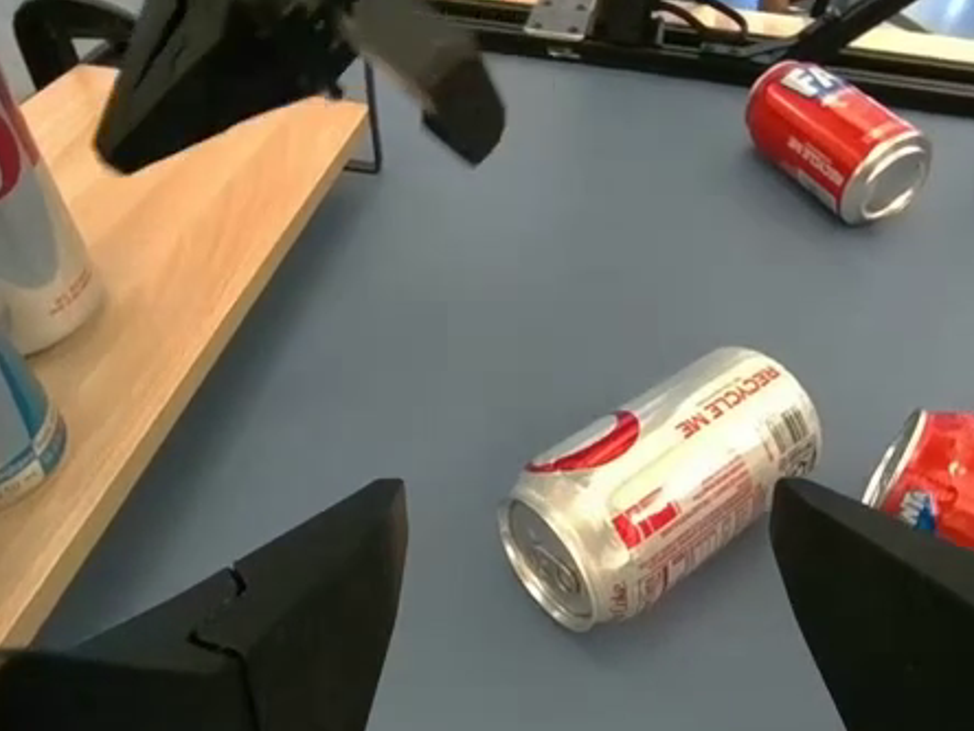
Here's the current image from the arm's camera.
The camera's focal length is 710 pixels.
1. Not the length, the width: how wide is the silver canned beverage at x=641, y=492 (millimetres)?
61
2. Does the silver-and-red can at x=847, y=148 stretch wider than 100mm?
no
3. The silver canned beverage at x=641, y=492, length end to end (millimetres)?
126
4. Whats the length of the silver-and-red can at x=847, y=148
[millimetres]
129
